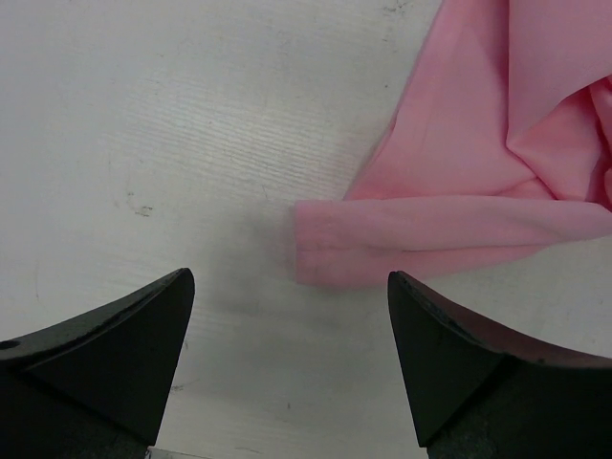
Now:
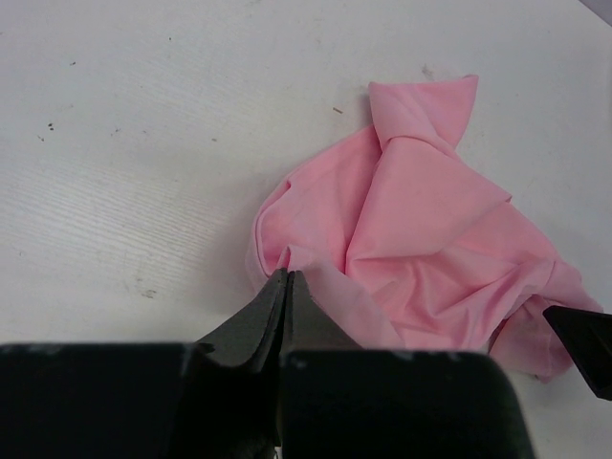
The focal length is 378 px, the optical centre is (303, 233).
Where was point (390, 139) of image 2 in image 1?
out of view
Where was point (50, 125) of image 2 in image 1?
out of view
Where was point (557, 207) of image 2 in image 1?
out of view
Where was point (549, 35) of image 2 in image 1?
out of view
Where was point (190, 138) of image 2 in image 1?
out of view
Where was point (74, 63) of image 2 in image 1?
out of view
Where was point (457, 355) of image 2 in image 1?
on the gripper
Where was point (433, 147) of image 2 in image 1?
out of view
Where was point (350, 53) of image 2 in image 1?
out of view
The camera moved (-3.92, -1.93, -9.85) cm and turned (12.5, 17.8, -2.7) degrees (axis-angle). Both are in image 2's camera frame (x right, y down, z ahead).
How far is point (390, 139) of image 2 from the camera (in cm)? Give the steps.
Match in image 1: out of view, so can't triangulate
Estimated depth ≈ 32.5 cm
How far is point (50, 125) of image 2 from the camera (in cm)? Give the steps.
Match in image 1: out of view, so can't triangulate
Estimated depth ≈ 26.1 cm
